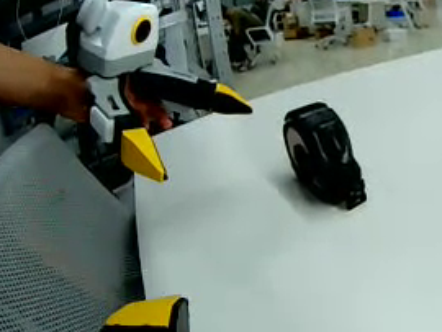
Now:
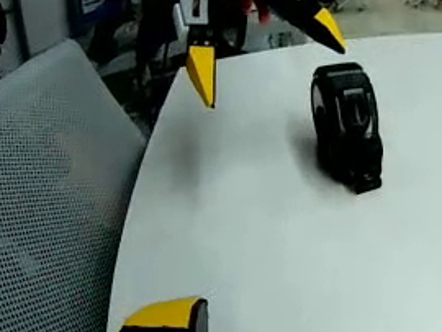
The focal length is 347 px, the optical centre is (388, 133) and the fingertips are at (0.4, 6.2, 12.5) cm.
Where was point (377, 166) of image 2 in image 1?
[360, 184]
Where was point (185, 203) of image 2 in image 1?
[191, 254]
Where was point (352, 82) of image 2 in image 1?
[324, 117]
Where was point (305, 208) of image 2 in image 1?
[308, 231]
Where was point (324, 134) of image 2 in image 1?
[307, 168]
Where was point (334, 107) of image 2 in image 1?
[314, 140]
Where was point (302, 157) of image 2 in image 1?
[287, 192]
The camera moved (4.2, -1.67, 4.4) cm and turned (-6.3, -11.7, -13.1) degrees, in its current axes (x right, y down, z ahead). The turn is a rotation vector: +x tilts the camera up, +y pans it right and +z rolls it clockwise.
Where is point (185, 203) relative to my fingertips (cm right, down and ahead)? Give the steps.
Same point in image 1: (191, 254)
Lens distortion: significant, but it mostly cancels in the depth
With the camera's turn undone = (191, 254) rotated by (6.3, 11.7, 13.1) degrees = (264, 170)
Parallax in x = 264 - 185 = 79 px
Pixels from centre = 264 - 388 = -124 px
Depth = (focal length * move right - pixels from centre * move ahead) / parallax = (347 * 4.2 - (-124) * 4.4) / 79 = (1457.4 - (-545.6)) / 79 = 2003 / 79 = 25.4 cm
Right of the camera ~ -17.2 cm
Down from the camera ~ 5.9 cm
Offset = (right, down, depth) - fingertips = (-17.2, 5.9, 25.4) - (0.4, 6.2, 12.5) = (-17.6, -0.3, 12.9) cm
If I closed now, would that point be between the fingertips? no
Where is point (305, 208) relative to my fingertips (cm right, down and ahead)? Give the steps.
Same point in image 1: (308, 231)
Lens distortion: small
With the camera's turn undone = (308, 231) rotated by (6.3, 11.7, 13.1) degrees = (366, 177)
Parallax in x = 366 - 305 = 61 px
Pixels from centre = 366 - 388 = -22 px
Depth = (focal length * move right - pixels from centre * move ahead) / parallax = (347 * 4.2 - (-22) * 4.4) / 61 = (1457.4 - (-96.8)) / 61 = 1554.2 / 61 = 25.5 cm
Right of the camera ~ -6.4 cm
Down from the camera ~ 5.7 cm
Offset = (right, down, depth) - fingertips = (-6.4, 5.7, 25.5) - (0.4, 6.2, 12.5) = (-6.8, -0.5, 13.0) cm
If I closed now, would that point be between the fingertips? no
